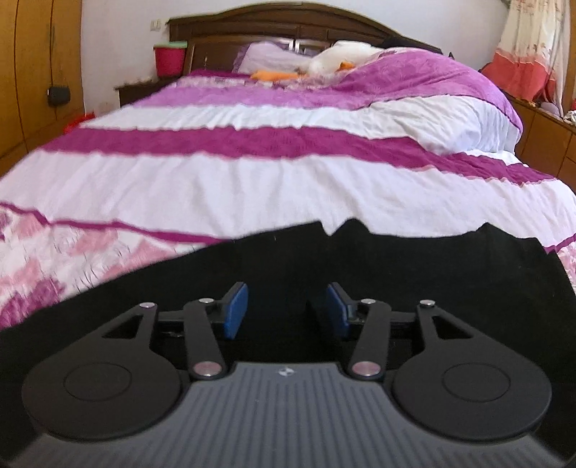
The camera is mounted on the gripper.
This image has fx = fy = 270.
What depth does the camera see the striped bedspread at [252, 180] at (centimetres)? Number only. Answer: 36
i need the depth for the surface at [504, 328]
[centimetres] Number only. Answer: 17
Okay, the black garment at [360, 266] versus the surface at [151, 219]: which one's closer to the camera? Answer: black garment at [360, 266]
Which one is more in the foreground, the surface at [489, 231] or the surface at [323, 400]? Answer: surface at [323, 400]
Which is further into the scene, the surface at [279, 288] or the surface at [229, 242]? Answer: surface at [229, 242]
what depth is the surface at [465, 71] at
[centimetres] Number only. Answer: 74
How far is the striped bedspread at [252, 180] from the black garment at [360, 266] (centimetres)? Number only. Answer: 20
